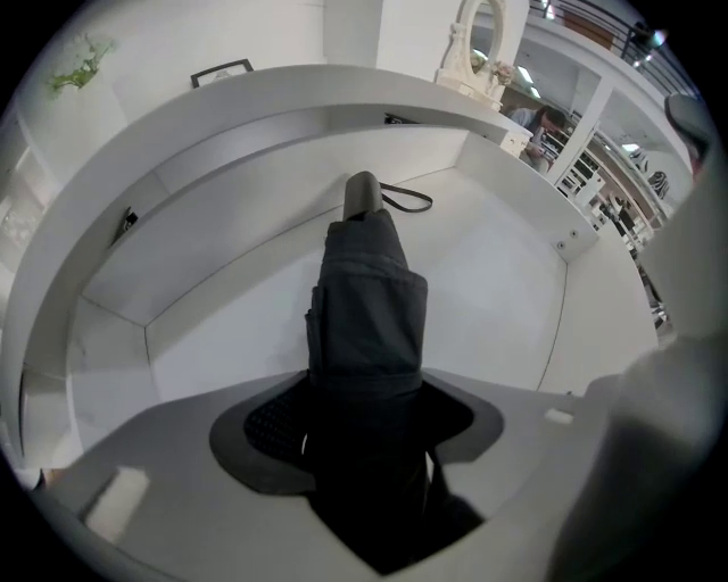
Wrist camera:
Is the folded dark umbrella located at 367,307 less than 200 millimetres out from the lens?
Yes

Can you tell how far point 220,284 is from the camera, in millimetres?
139 millimetres

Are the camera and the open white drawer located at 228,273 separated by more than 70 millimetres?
Yes

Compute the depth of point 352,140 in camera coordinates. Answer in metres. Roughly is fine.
0.13 metres

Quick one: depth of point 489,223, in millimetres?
196 millimetres

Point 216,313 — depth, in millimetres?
127 millimetres

